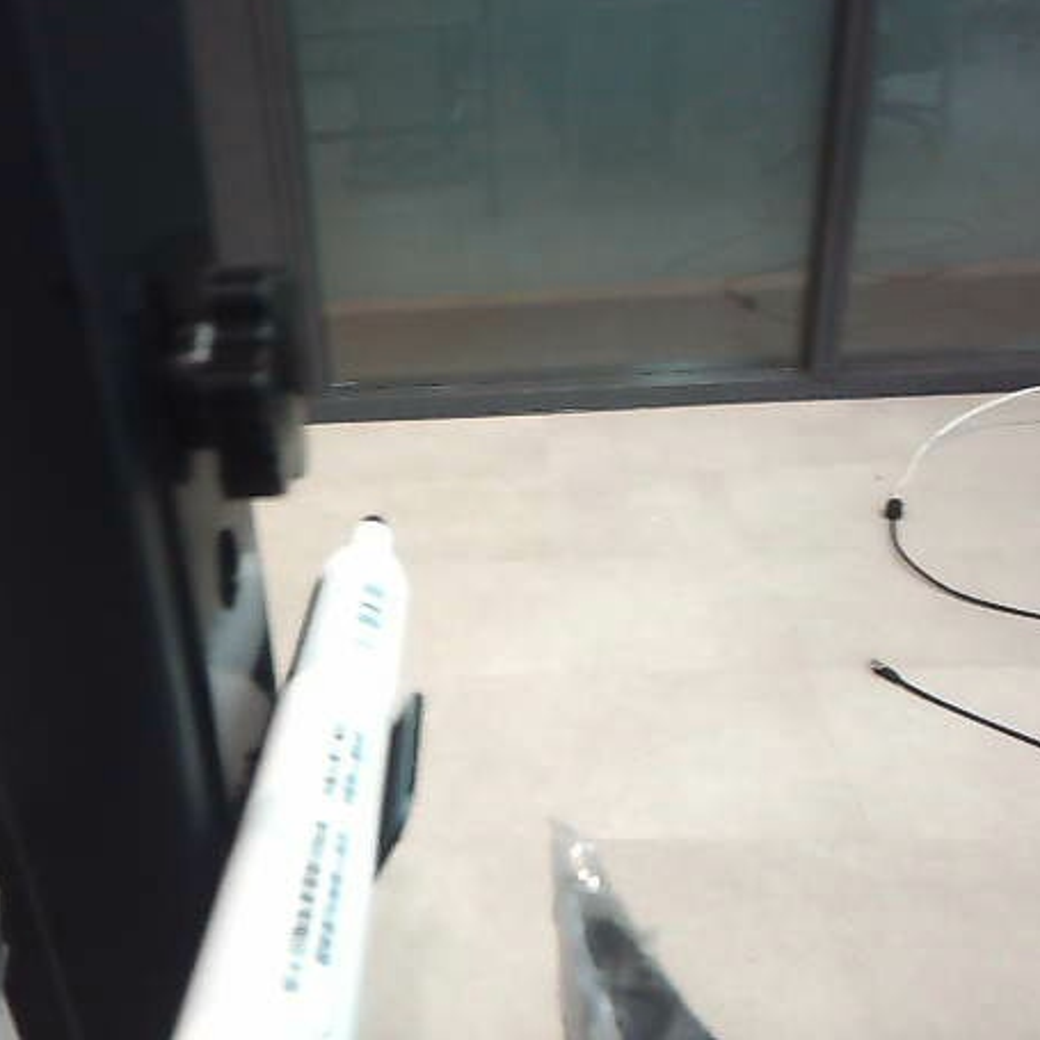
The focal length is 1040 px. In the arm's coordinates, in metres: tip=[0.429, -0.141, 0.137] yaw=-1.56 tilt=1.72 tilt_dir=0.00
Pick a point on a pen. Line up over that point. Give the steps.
Pen: pixel (325, 792)
Spot straight below the gripper: (278, 914)
Error right in the picture ≈ 0.004 m
Error up in the picture ≈ 0.016 m
Picture right, in the arm's axes = (cos(yaw), sin(yaw)) = (cos(-1.56), sin(-1.56)) = (0.011, -1.000)
Picture up, in the arm's axes = (-sin(yaw), cos(yaw)) = (1.000, 0.011)
Move = error right × picture right + error up × picture up = 0.004 × (0.011, -1.000) + 0.016 × (1.000, 0.011) = (0.016, -0.004) m
Goal = tip + move = (0.429, -0.141) + (0.016, -0.004) = (0.445, -0.145) m
Distance to move = √(0.016² + (-0.004)²) = 0.016 m
Lined up to begin with (within 0.02 m)? 0.016 < 0.02, so yes
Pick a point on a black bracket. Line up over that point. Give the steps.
Black bracket: pixel (234, 401)
Spot straight below the gripper: (278, 914)
Error right in the picture ≈ 0.001 m
Error up in the picture ≈ 0.010 m
Picture right, in the arm's axes = (cos(yaw), sin(yaw)) = (cos(-1.56), sin(-1.56)) = (0.011, -1.000)
Picture up, in the arm's axes = (-sin(yaw), cos(yaw)) = (1.000, 0.011)
Move = error right × picture right + error up × picture up = 0.001 × (0.011, -1.000) + 0.010 × (1.000, 0.011) = (0.010, -0.001) m
Goal = tip + move = (0.429, -0.141) + (0.010, -0.001) = (0.439, -0.142) m
Distance to move = √(0.010² + (-0.001)²) = 0.010 m
Lined up to begin with (within 0.02 m)? 0.010 < 0.02, so yes
